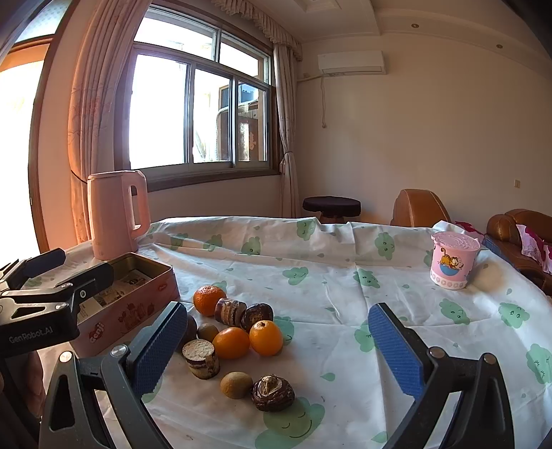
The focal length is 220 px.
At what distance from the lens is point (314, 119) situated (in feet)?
8.067

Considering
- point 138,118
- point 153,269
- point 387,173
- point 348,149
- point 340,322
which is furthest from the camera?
point 348,149

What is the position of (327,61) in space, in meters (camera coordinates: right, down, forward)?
(0.610, -1.991, 2.068)

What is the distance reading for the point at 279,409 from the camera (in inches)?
5.20

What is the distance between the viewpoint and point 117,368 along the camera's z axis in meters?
0.048

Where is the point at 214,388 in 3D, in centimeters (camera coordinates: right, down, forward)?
(-5.8, 15.2, 15.7)

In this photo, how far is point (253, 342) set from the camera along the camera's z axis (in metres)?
0.197

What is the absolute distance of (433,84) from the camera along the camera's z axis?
160.7 centimetres

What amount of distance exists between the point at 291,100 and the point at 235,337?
258.7cm

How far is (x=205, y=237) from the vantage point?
0.509 m

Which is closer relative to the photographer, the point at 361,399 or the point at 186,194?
the point at 361,399

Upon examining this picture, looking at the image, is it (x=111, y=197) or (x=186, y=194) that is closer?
(x=111, y=197)

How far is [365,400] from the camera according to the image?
0.449 ft

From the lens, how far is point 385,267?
391 mm

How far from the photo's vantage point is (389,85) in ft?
6.209

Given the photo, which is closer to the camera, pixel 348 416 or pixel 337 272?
pixel 348 416

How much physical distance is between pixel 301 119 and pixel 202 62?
4.882 ft

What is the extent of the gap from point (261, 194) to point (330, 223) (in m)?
0.762

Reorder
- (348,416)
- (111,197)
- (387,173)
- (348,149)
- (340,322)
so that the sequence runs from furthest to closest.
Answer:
1. (348,149)
2. (387,173)
3. (111,197)
4. (340,322)
5. (348,416)

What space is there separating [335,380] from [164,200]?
1.457 meters

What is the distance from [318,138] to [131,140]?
2051 millimetres

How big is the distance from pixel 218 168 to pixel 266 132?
83.1 cm

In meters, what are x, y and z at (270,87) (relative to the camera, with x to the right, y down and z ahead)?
(-0.069, -1.592, 2.195)
